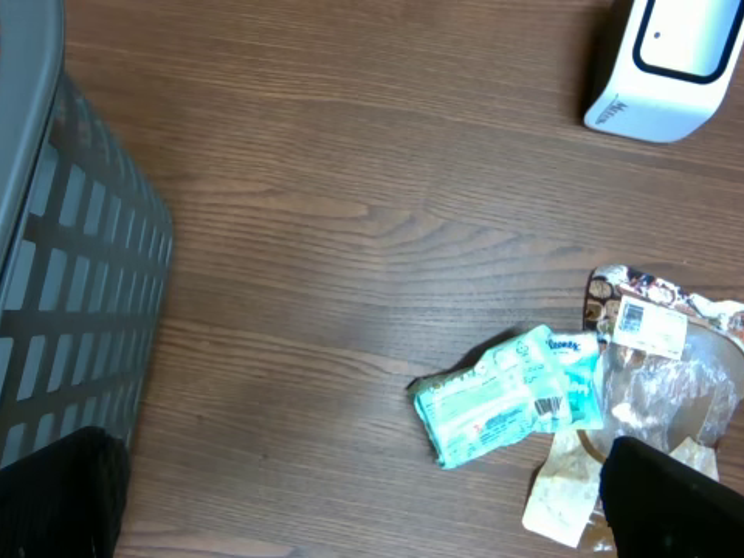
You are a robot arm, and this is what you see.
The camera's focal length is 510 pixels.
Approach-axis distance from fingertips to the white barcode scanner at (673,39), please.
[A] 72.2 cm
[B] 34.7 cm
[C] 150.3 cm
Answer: [B] 34.7 cm
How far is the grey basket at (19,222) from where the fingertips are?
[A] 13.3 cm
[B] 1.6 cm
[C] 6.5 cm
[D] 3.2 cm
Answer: [A] 13.3 cm
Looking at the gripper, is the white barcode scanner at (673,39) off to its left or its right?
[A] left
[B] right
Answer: [B] right
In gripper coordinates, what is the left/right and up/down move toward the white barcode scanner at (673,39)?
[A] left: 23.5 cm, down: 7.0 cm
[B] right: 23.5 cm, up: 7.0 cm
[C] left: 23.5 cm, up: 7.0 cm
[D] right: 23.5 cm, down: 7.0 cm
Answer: [B] right: 23.5 cm, up: 7.0 cm
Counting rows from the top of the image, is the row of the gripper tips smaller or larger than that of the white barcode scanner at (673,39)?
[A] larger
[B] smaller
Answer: [A] larger
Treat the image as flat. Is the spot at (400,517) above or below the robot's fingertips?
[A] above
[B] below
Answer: [B] below
